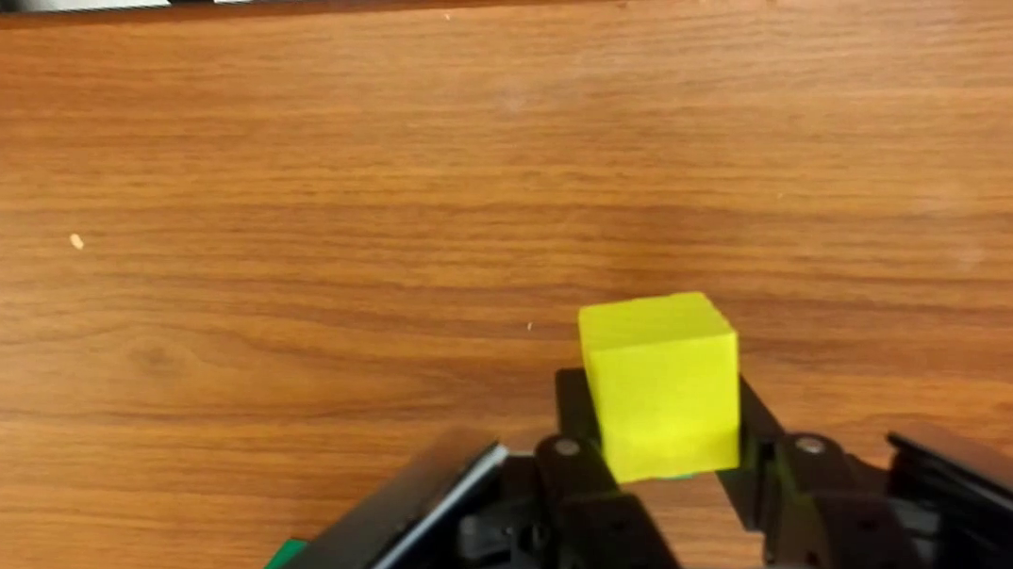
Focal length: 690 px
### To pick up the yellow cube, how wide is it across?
about 1.2 in

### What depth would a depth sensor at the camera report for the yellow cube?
about 5.6 in

